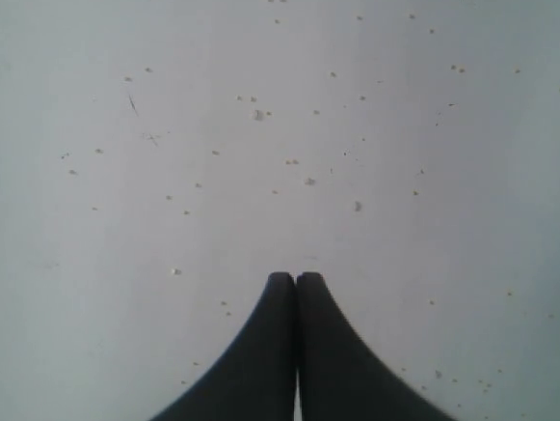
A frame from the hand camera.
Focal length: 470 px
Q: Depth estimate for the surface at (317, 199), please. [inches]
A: 8.4 inches
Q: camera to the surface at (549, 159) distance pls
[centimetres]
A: 21.9 centimetres
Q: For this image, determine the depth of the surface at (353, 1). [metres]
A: 0.194 metres
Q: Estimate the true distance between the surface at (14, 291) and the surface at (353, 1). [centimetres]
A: 18.9 centimetres
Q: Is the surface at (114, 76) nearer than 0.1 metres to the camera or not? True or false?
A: false
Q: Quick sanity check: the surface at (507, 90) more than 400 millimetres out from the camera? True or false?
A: false
